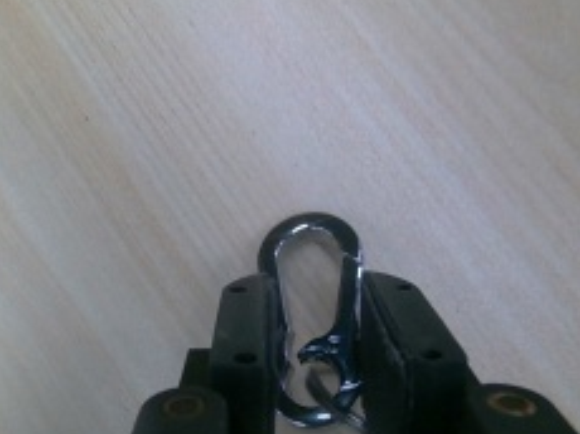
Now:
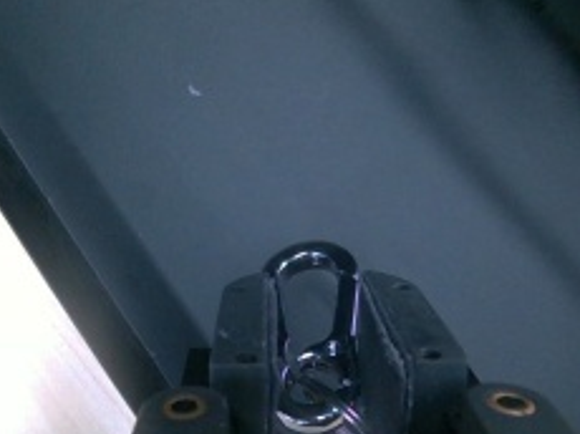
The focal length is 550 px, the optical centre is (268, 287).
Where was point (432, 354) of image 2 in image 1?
on the gripper
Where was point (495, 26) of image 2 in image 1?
out of view
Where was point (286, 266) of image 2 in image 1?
moved
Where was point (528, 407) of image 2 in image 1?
on the gripper
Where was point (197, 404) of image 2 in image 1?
on the gripper
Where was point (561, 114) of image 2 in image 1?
out of view
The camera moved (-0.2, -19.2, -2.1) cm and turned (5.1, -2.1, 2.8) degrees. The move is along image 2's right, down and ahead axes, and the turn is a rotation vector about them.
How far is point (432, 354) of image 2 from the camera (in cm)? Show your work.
Same point in image 1: it moves with the camera, so can't triangulate
Depth ≈ 7.8 cm
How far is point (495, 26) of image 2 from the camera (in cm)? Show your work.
Same point in image 1: out of view, so can't triangulate
Depth ≈ 15.4 cm
